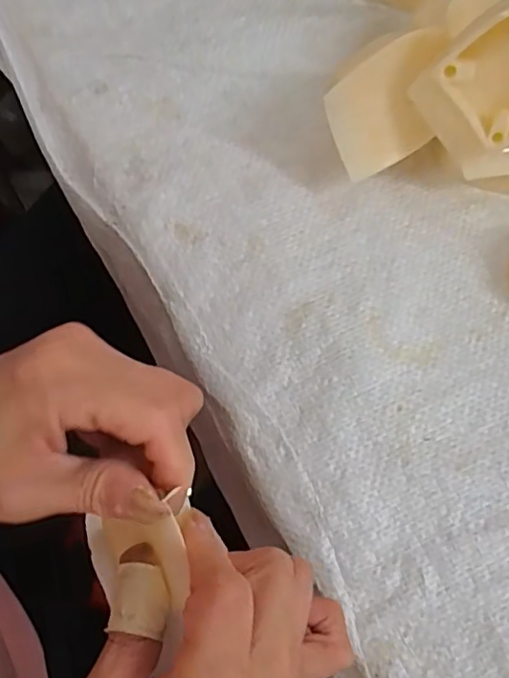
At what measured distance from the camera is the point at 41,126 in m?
0.317

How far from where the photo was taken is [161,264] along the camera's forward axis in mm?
285

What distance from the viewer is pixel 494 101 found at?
0.817ft

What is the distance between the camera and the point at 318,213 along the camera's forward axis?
29.4 cm

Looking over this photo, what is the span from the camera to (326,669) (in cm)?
21.6

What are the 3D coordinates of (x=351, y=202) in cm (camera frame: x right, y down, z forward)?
(4.8, -6.6, 29.6)

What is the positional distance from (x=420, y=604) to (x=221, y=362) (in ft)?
0.459

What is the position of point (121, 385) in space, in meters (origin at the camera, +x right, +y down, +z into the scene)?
(-0.044, 0.017, 0.186)

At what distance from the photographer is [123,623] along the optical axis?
19.0 centimetres

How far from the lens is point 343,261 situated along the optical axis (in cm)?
28.7

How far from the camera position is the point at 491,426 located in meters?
0.268

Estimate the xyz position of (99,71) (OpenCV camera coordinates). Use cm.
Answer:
(-8.2, -13.7, 30.8)

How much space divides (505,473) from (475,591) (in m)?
0.054

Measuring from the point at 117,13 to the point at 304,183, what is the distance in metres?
0.139

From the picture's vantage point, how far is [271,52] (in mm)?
314

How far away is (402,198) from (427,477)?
140 mm
